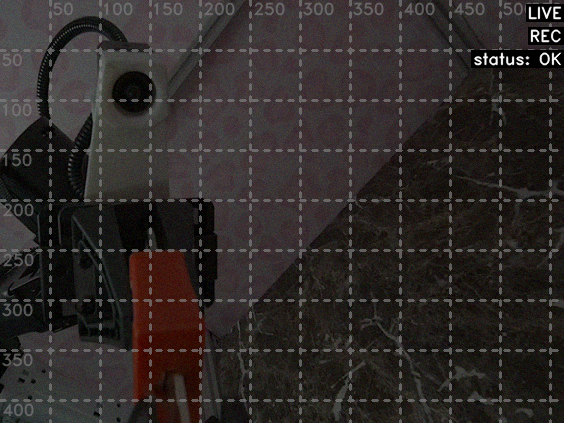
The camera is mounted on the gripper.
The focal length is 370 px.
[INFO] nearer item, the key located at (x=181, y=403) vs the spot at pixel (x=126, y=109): key located at (x=181, y=403)
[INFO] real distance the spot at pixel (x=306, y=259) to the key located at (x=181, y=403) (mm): 656
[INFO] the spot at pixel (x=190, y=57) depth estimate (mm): 621
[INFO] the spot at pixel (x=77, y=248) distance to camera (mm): 165
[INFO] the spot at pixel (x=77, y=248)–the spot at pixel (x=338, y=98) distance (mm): 669
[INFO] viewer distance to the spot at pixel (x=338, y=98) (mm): 764
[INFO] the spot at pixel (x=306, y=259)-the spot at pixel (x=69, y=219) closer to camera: spot at pixel (x=69, y=219)
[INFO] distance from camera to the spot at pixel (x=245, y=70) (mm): 691
